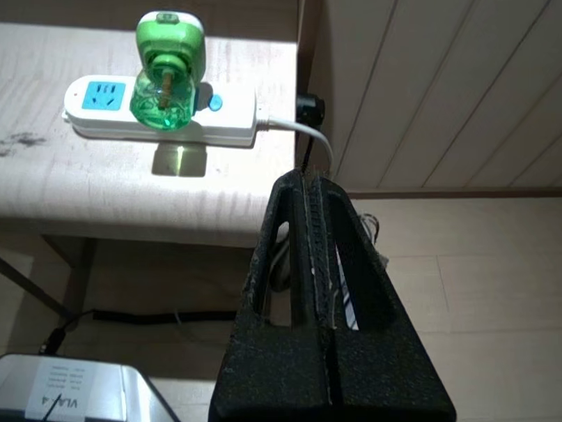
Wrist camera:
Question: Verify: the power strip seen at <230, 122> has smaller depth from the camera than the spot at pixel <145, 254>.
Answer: Yes.

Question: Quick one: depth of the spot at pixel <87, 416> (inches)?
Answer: Approximately 32.0 in.

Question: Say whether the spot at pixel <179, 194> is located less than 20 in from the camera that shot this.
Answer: Yes.

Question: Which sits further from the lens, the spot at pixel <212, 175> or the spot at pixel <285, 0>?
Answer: The spot at pixel <285, 0>.

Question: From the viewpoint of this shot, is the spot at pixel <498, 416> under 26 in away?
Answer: No.

